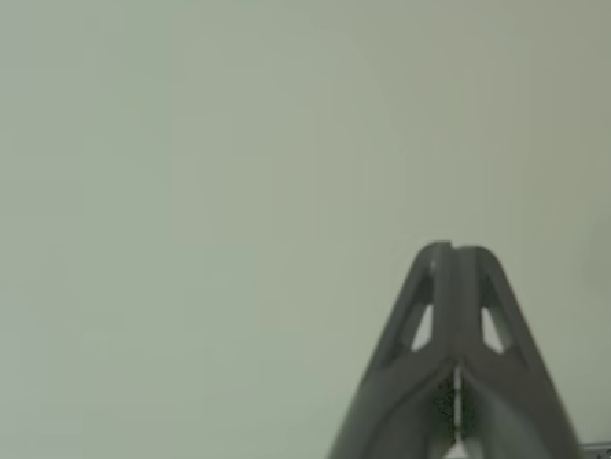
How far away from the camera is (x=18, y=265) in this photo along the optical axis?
84.3cm

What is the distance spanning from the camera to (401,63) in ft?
2.258

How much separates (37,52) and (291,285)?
1.205ft

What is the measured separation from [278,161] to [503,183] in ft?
0.839

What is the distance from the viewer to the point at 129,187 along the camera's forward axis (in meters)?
0.780

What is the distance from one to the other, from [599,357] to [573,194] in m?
0.273

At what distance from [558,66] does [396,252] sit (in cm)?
28.6

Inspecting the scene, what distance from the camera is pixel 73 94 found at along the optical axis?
728 mm

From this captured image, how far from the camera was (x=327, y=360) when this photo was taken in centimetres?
90.4

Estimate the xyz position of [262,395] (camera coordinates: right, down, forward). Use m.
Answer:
(-0.053, 0.222, 0.940)

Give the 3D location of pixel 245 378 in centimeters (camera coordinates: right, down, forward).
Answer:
(-7.5, 19.6, 92.4)

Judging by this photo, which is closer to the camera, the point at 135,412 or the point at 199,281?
the point at 199,281

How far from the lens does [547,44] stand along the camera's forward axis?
663 mm

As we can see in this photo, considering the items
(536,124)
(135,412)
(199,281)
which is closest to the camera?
(536,124)

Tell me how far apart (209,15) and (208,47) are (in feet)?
0.105

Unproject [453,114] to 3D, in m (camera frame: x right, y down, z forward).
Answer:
(0.160, -0.124, 0.713)

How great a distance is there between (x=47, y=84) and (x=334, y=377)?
1.612 feet

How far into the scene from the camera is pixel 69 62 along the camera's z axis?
0.711 meters

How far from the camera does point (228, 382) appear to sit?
3.052 feet

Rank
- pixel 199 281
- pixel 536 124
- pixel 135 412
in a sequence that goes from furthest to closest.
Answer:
pixel 135 412 → pixel 199 281 → pixel 536 124

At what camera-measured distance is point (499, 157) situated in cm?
73.5

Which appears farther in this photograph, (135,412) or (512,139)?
(135,412)
